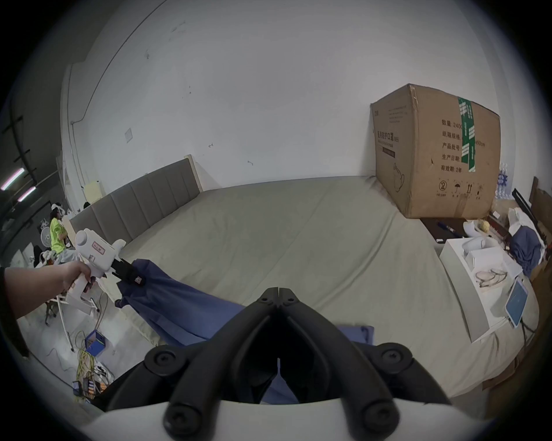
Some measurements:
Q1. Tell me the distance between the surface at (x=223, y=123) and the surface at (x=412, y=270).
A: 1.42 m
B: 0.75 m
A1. A

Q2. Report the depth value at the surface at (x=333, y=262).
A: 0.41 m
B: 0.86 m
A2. A

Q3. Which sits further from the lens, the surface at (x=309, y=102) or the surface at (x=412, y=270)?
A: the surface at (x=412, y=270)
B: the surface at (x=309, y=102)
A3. B

